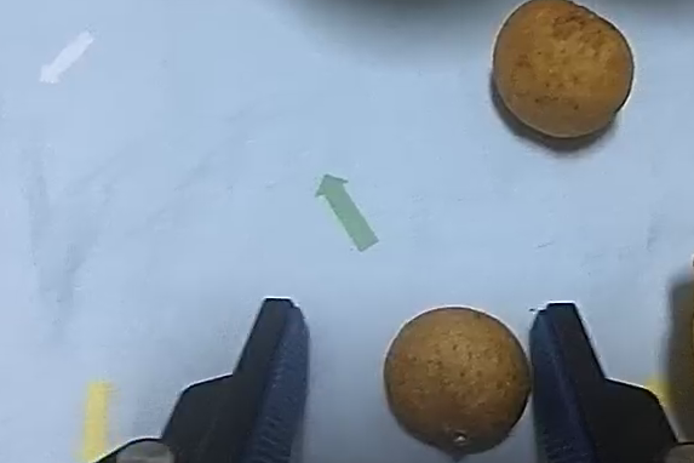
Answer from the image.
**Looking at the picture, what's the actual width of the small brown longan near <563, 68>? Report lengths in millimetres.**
26 millimetres

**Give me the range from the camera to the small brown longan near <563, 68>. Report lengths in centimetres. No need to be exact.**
13 centimetres

